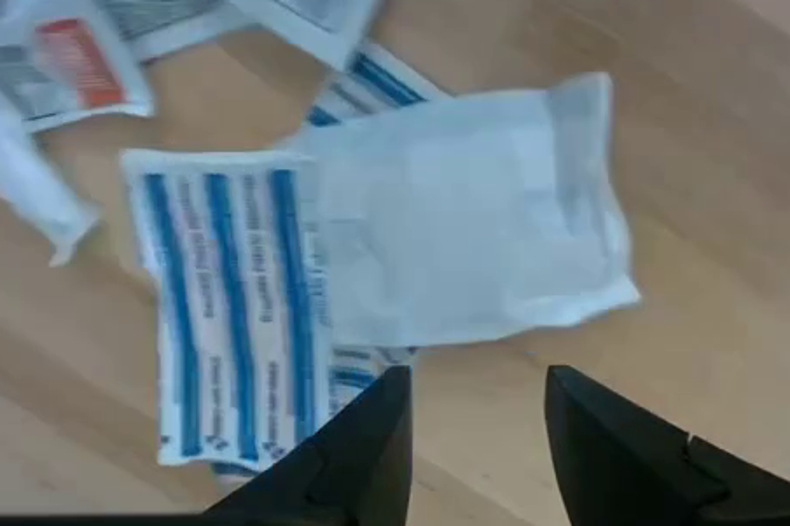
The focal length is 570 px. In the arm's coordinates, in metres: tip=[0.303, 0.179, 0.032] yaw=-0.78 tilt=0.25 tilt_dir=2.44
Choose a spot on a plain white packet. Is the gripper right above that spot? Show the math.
Plain white packet: pixel (478, 238)
Going straight down, the gripper lands at: (516, 326)
Offset right in the picture ~ -0.010 m
Offset up in the picture ~ 0.021 m
Picture right, in the arm's axes = (cos(yaw), sin(yaw)) = (cos(-0.78), sin(-0.78)) = (0.711, -0.703)
Picture up, in the arm's axes = (-sin(yaw), cos(yaw)) = (0.703, 0.711)
Move = offset right * picture right + offset up * picture up = -0.010 * (0.711, -0.703) + 0.021 * (0.703, 0.711) = (0.008, 0.022) m
Target = tip + move = (0.303, 0.179) + (0.008, 0.022) = (0.311, 0.201) m
Distance to move = sqrt(0.008**2 + 0.022**2) = 0.023 m
Lined up (within 0.02 m)? 0.023 >= 0.02, so no
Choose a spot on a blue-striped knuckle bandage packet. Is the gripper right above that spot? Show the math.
Blue-striped knuckle bandage packet: pixel (221, 205)
Going straight down, the gripper lands at: (516, 326)
Offset right in the picture ~ -0.078 m
Offset up in the picture ~ 0.026 m
Picture right, in the arm's axes = (cos(yaw), sin(yaw)) = (cos(-0.78), sin(-0.78)) = (0.711, -0.703)
Picture up, in the arm's axes = (-sin(yaw), cos(yaw)) = (0.703, 0.711)
Move = offset right * picture right + offset up * picture up = -0.078 * (0.711, -0.703) + 0.026 * (0.703, 0.711) = (-0.037, 0.073) m
Target = tip + move = (0.303, 0.179) + (-0.037, 0.073) = (0.266, 0.252) m
Distance to move = sqrt((-0.037)**2 + 0.073**2) = 0.082 m
Lined up (within 0.02 m)? 0.082 >= 0.02, so no
